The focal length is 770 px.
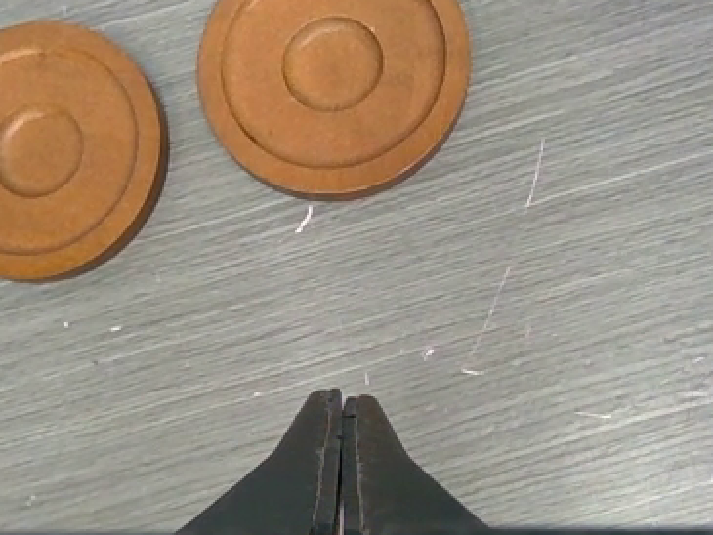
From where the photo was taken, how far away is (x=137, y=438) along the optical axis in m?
0.300

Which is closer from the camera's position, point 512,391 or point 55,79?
point 512,391

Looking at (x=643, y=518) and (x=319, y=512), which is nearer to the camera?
(x=319, y=512)

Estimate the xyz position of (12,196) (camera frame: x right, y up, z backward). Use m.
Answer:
(-0.141, 0.029, -0.316)

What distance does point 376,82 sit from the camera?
12.20 inches

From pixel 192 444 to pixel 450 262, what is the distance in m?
0.123

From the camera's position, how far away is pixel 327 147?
0.305m

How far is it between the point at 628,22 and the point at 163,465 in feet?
0.833

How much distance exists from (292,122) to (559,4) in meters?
0.117

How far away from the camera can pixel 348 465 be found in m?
0.104

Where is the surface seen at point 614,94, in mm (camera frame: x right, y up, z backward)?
(101, 67, -305)

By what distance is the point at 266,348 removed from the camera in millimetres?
301

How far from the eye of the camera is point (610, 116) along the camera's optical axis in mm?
304

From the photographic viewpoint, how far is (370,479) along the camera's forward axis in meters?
0.097

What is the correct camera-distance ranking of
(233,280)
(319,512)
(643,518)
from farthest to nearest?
(233,280), (643,518), (319,512)

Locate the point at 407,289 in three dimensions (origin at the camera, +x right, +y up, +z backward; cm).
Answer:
(2.0, -0.9, -29.9)

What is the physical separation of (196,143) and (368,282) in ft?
0.304

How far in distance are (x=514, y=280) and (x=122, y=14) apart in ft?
0.661

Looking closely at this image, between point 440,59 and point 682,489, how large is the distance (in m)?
0.186

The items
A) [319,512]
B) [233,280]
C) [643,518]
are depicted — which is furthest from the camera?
[233,280]

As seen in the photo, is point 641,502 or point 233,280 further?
point 233,280

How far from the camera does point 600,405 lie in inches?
11.15

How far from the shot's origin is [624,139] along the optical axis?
0.988 ft
